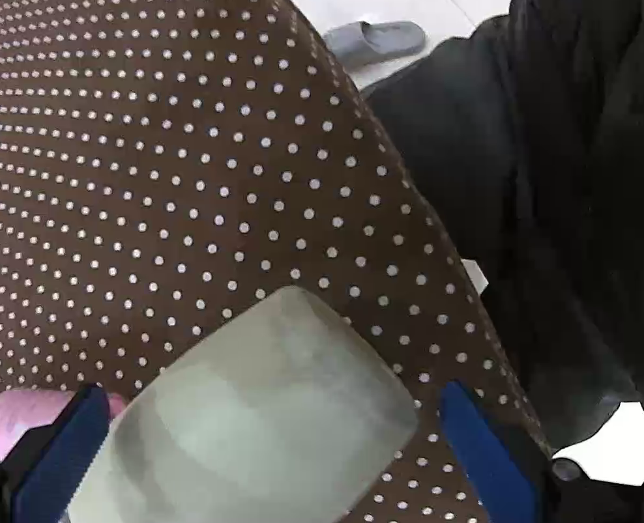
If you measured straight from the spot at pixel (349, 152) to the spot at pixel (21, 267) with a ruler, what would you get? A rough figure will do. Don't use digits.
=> one hundred eighty-three millimetres
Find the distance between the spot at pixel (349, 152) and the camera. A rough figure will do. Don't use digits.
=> one hundred fifty-three millimetres
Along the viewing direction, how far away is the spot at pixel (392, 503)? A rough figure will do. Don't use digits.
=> one hundred fifty-one millimetres
